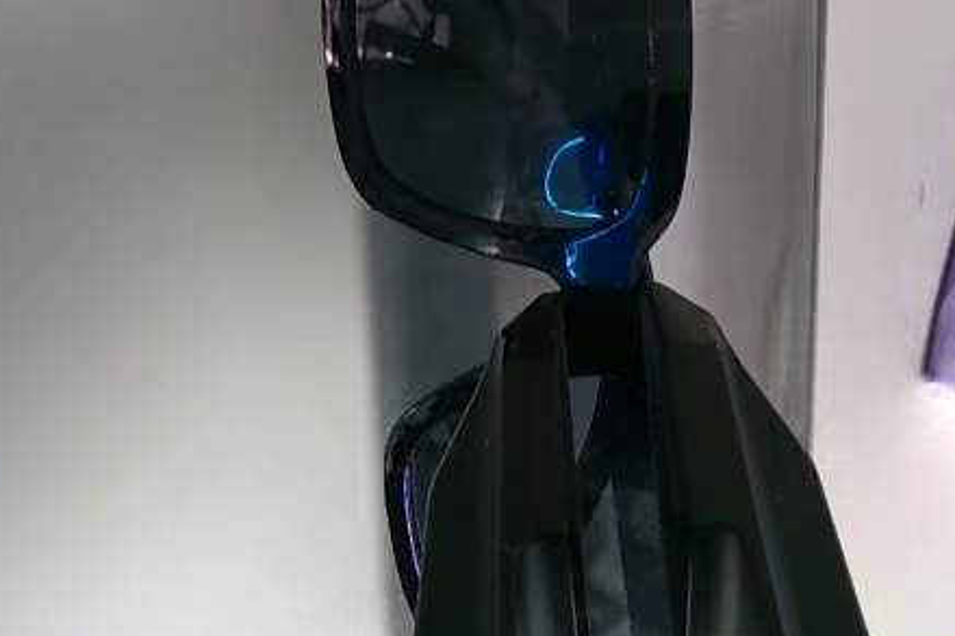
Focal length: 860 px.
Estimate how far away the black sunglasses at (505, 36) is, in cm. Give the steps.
Real size ≈ 5.2 cm
Opposite edges: (325, 45), (691, 28)
Size in pixels = √((691 − 325)² + (45 − 28)²) = 366 px
Distance = focal length × real size ÷ size in pixels = 860 × 5.2 ÷ 366 = 12.2 cm
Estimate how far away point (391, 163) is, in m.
0.12
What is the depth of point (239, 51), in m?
0.17
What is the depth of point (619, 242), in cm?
11.9
